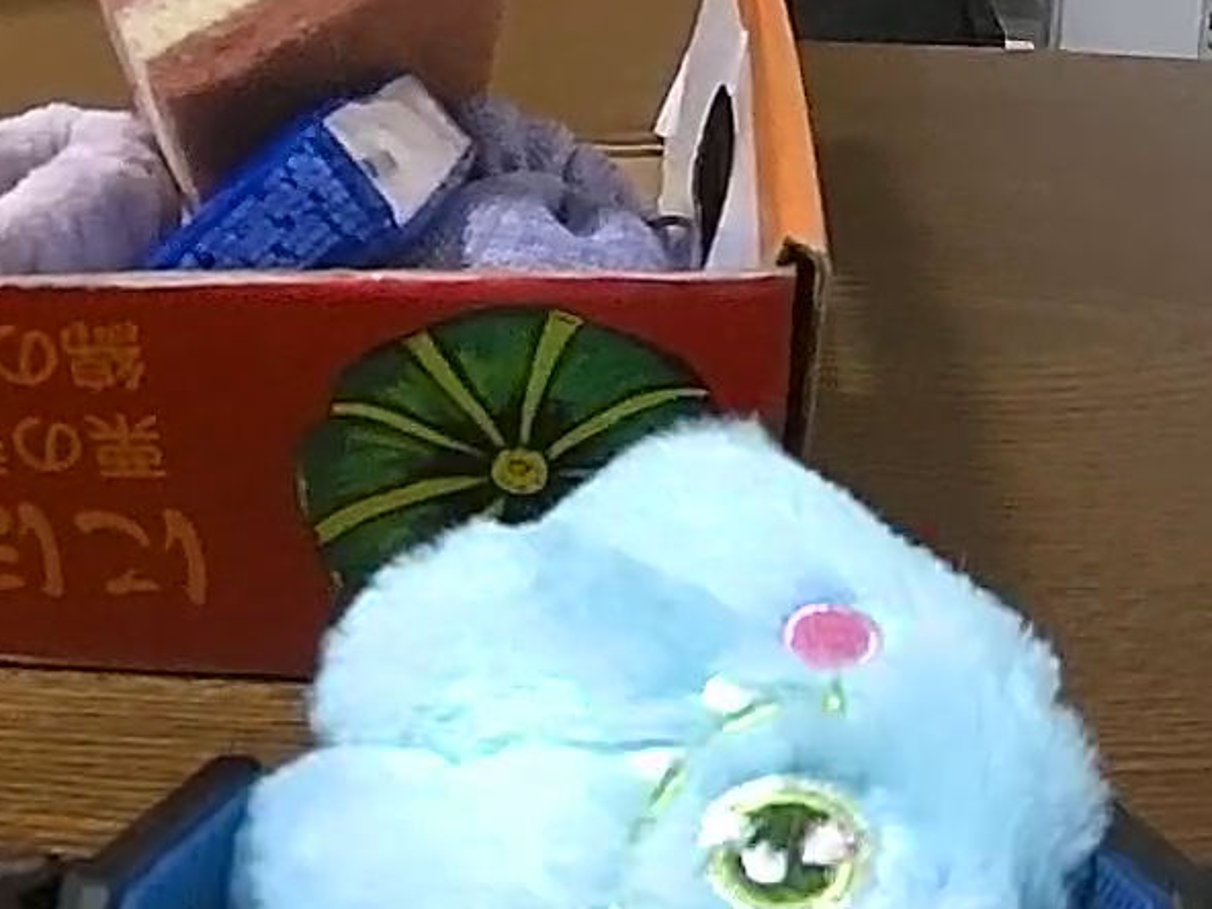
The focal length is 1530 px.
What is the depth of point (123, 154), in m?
0.28
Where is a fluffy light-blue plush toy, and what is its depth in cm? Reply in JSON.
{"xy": [668, 867], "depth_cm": 10.8}
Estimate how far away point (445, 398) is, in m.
0.20
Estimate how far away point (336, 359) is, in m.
0.19
